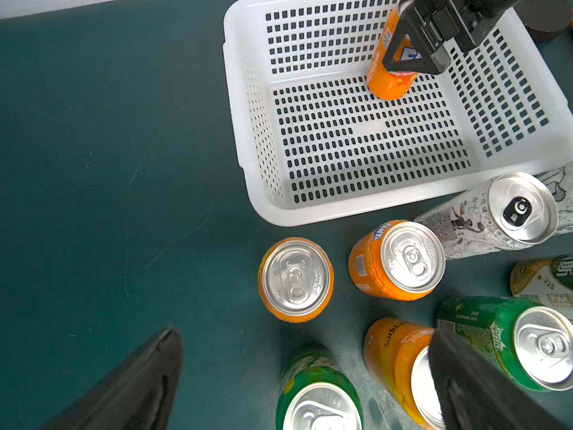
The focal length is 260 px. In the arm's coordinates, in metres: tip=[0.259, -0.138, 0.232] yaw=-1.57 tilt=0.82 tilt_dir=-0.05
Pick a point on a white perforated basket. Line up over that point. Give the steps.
White perforated basket: at (244, 139)
Where the gripper would land: (298, 320)
Offset right in the image ≈ -0.053 m
Offset up in the image ≈ 0.151 m
Image right, in the arm's axes = (cos(yaw), sin(yaw)) = (cos(-1.57), sin(-1.57)) = (0.001, -1.000)
Image up, in the arm's axes = (-sin(yaw), cos(yaw)) = (1.000, 0.001)
Move = offset right · image right + offset up · image up = -0.053 · (0.001, -1.000) + 0.151 · (1.000, 0.001) = (0.151, 0.053) m
Target = tip + move = (0.259, -0.138) + (0.151, 0.053) = (0.410, -0.085) m
Distance to move = √(0.151² + 0.053²) = 0.160 m
Lined up before moving (within 0.02 m)? 0.160 ≥ 0.02, so no
